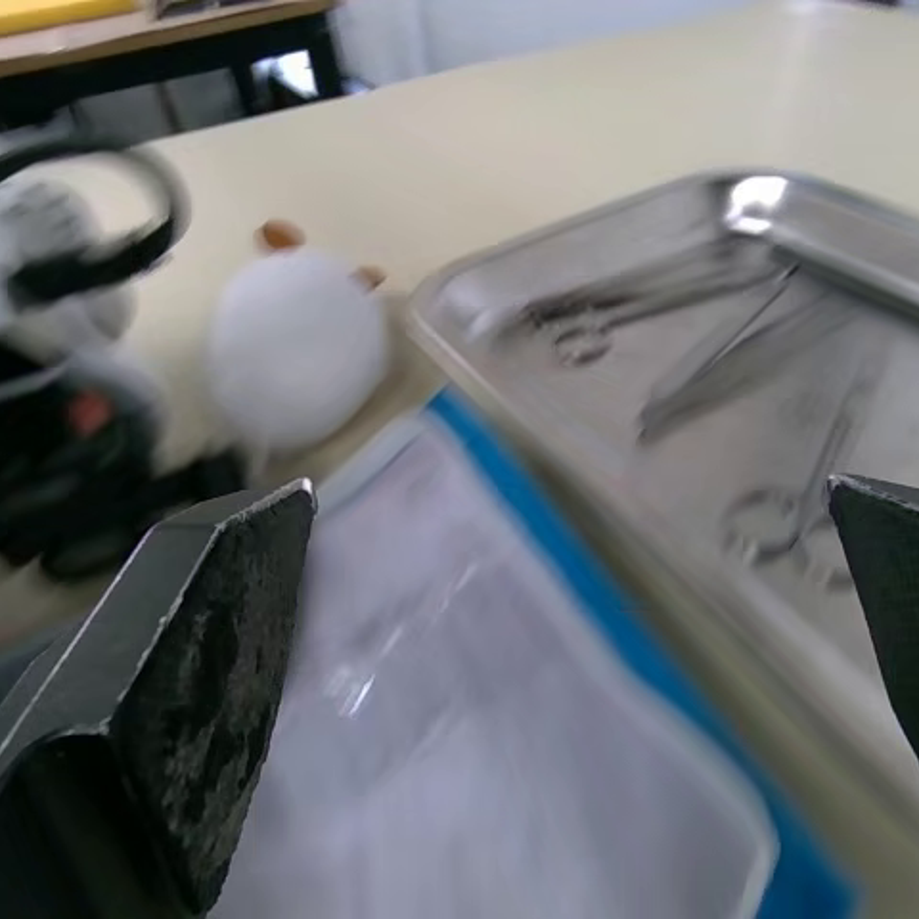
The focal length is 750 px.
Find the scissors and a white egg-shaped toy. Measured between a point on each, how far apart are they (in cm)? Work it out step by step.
Scissors: at (776, 521), depth: about 21.7 cm
White egg-shaped toy: at (299, 326), depth: about 26.1 cm
Offset across the image: about 16.3 cm
Depth offset = 26.1 - 21.7 = 4.4 cm
Total distance = sqrt(offset across the image^2 + depth offset^2) = sqrt(16.3^2 + 4.4^2) = 16.9 cm
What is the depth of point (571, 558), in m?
0.183
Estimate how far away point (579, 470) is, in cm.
23.0
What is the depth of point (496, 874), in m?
0.148
